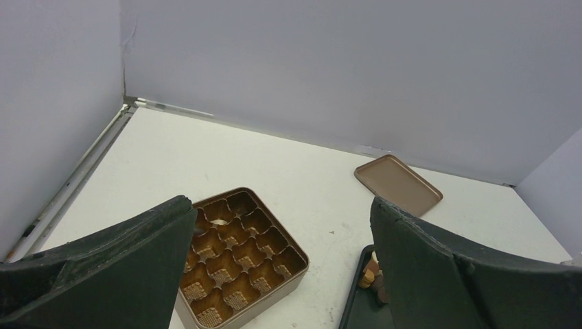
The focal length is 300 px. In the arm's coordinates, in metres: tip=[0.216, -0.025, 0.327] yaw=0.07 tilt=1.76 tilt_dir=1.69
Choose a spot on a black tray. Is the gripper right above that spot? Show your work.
Black tray: at (366, 315)
Going straight down, the gripper lands: below the picture
Gap right in the picture ≈ 0.228 m
Gap up in the picture ≈ 0.106 m
Picture right, in the arm's axes = (cos(yaw), sin(yaw)) = (cos(0.07), sin(0.07)) = (0.998, 0.070)
Picture up, in the arm's axes = (-sin(yaw), cos(yaw)) = (-0.070, 0.998)
Move = gap right · picture right + gap up · picture up = 0.228 · (0.998, 0.070) + 0.106 · (-0.070, 0.998) = (0.220, 0.122) m
Goal = tip + move = (0.216, -0.025) + (0.220, 0.122) = (0.436, 0.097) m
Length of the move = √(0.220² + 0.122²) = 0.252 m
Lined up (within 0.02 m)? 0.252 ≥ 0.02, so no
